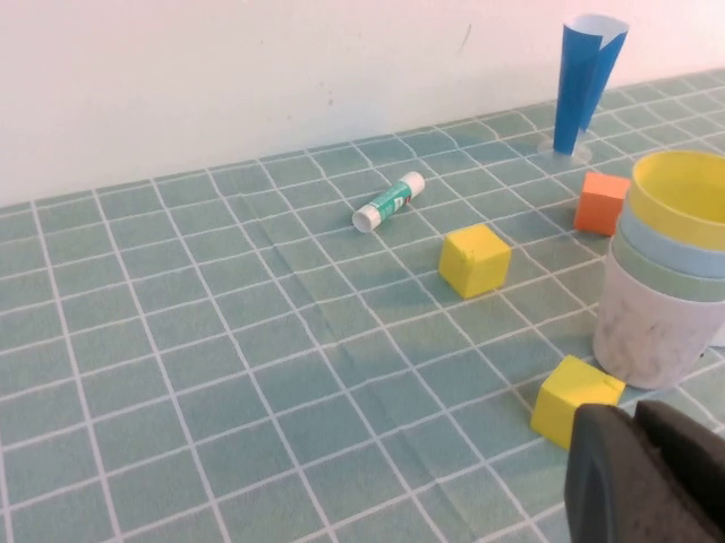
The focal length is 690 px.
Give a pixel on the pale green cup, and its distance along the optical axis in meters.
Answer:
(657, 279), 0.370 meters

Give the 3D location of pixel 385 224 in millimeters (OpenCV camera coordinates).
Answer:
(18, -46, 561)

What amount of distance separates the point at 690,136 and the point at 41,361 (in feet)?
2.10

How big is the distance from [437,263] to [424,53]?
23.9 cm

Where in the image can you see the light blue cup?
(667, 246)

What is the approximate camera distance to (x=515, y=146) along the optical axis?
681 millimetres

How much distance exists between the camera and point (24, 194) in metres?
0.56

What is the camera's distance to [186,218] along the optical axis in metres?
0.55

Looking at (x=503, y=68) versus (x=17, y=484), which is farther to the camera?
(x=503, y=68)

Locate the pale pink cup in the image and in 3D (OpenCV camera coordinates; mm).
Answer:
(650, 335), at (162, 31, 392)

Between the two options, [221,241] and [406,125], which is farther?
[406,125]

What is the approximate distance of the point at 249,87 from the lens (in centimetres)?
59.0

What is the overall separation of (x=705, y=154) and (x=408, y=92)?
1.123ft

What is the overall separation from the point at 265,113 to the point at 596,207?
0.29 meters

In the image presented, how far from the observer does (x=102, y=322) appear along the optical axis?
0.45m

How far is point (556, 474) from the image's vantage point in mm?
376

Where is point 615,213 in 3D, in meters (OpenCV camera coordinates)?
(0.200, -0.054, 0.551)

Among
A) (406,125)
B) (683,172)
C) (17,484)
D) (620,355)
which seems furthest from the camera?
(406,125)

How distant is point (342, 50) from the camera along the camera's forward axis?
0.61 meters

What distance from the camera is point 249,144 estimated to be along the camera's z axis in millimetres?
622
